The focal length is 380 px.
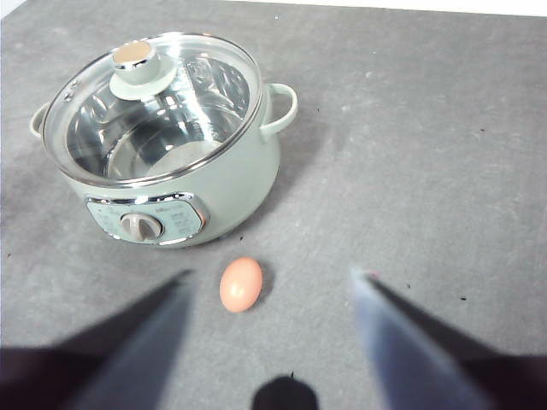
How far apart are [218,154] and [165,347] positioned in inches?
10.86

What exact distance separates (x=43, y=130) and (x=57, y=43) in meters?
0.476

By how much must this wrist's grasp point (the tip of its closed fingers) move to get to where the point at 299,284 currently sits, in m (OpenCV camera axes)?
(0.021, 0.061, 0.285)

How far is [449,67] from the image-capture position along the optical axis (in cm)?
58.2

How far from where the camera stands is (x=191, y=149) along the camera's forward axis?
0.523 m

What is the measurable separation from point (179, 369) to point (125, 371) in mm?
339

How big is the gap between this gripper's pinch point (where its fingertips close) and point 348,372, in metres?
0.271

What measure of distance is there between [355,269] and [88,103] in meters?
0.361

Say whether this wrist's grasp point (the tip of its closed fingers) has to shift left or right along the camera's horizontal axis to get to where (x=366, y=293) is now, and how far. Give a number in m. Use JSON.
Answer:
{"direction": "right", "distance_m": 0.025}

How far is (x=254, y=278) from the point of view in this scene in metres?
0.395

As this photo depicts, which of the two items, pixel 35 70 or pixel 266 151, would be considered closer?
pixel 266 151

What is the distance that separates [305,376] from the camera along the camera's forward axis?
365 mm

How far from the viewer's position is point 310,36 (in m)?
0.677

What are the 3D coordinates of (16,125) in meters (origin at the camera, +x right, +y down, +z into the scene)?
(-0.434, -0.128, 0.636)

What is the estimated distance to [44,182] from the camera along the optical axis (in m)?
0.554

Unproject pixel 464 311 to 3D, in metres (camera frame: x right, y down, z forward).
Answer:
(0.180, 0.105, 0.379)

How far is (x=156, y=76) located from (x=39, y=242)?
26.2cm

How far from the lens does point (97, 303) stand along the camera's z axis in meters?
0.435

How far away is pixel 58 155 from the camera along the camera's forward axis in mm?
397

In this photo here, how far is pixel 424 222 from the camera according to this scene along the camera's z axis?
44.0 centimetres

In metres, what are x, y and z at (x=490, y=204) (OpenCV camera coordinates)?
(0.239, 0.001, 0.442)

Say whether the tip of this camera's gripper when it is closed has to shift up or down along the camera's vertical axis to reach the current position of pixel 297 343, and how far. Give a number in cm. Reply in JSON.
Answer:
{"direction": "down", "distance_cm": 11.3}

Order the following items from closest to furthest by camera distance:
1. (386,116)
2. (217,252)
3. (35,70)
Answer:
(217,252), (386,116), (35,70)

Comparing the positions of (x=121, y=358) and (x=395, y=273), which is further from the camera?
(x=395, y=273)

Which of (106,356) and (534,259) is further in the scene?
(534,259)

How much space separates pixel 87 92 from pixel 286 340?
35.8 centimetres

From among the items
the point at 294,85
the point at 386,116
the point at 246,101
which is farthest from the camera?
the point at 294,85
